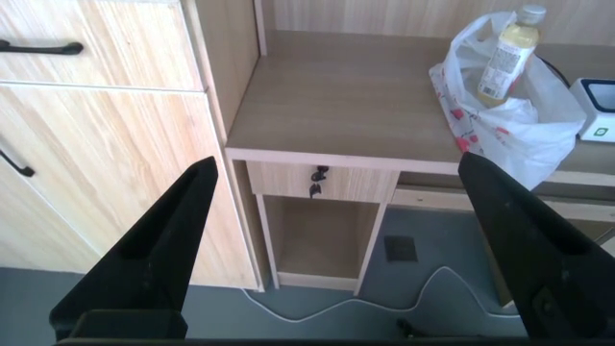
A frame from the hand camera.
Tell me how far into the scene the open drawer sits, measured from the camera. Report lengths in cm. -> Open drawer not visible.
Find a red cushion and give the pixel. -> Not in this picture.
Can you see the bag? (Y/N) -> Y.
